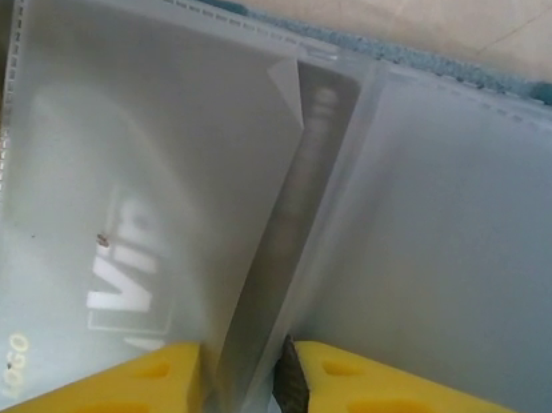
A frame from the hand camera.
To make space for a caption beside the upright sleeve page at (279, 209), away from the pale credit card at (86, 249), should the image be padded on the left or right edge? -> right
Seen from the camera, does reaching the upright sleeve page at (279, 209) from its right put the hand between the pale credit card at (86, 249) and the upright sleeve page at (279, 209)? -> no
